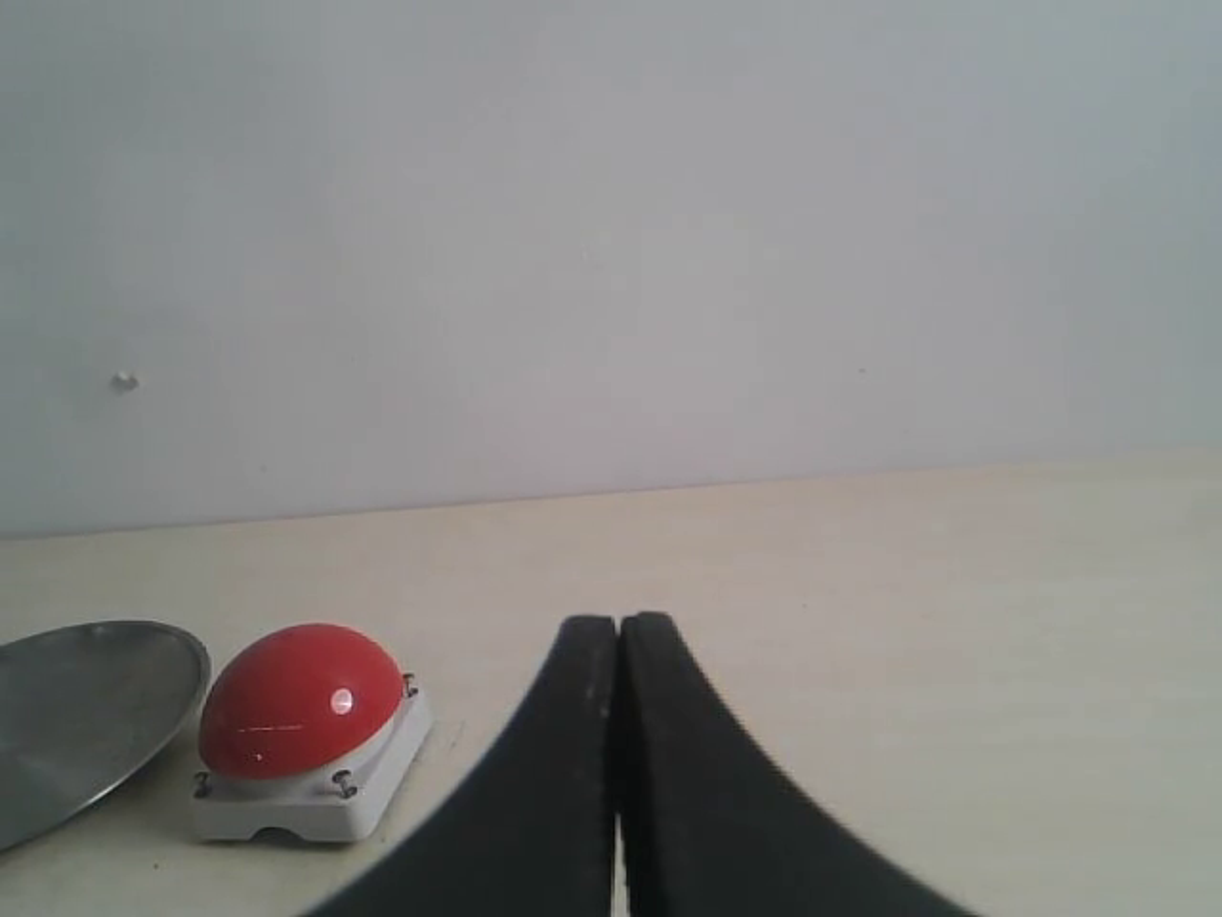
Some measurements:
How wide should I open the fingers to get around the red button located at (302, 698), in inches? Just the number.
Answer: 3.9
Quick one: depth of the red button located at (302, 698), in inches? Just the number.
Answer: 16.1
